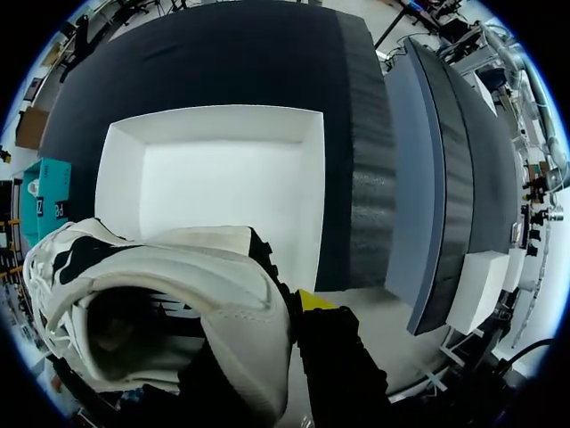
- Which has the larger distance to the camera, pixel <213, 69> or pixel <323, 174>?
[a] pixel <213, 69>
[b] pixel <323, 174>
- a
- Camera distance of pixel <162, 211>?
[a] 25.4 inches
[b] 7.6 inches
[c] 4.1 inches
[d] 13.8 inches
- d
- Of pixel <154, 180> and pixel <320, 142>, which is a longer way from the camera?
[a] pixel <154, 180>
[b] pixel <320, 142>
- a
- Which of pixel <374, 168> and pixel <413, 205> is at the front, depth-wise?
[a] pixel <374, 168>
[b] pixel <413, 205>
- a
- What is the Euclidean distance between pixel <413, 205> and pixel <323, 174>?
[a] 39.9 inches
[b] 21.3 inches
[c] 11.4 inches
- b
